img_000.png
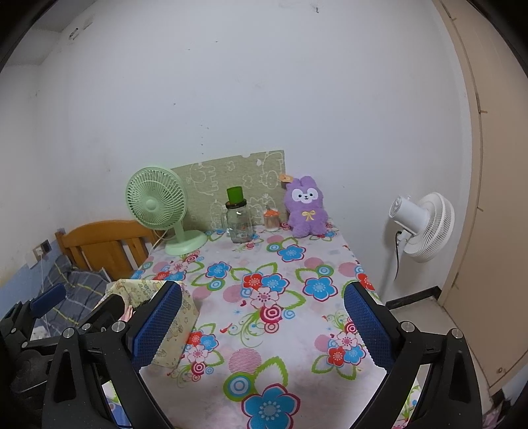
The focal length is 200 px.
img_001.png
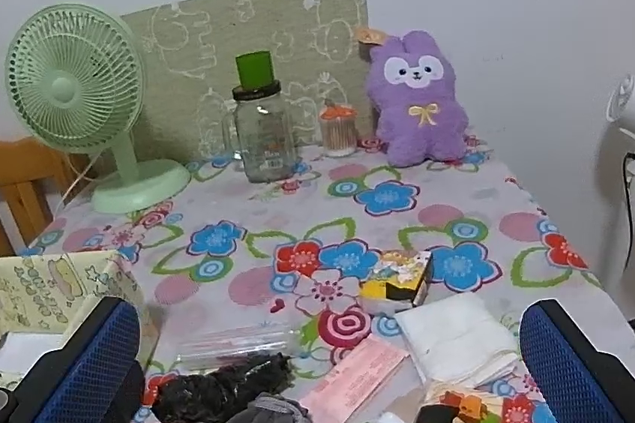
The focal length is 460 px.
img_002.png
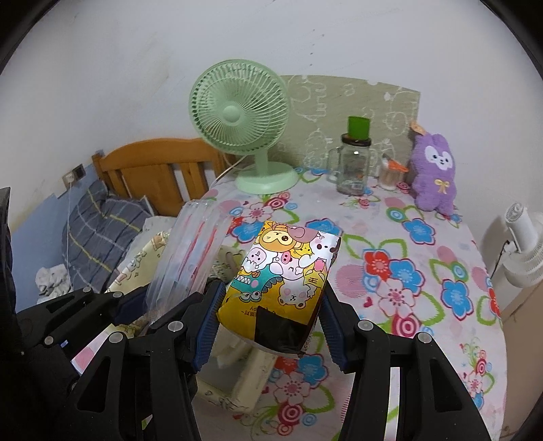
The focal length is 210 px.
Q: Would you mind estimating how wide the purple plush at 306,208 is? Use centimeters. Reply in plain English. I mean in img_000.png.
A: Roughly 12.6 centimetres.
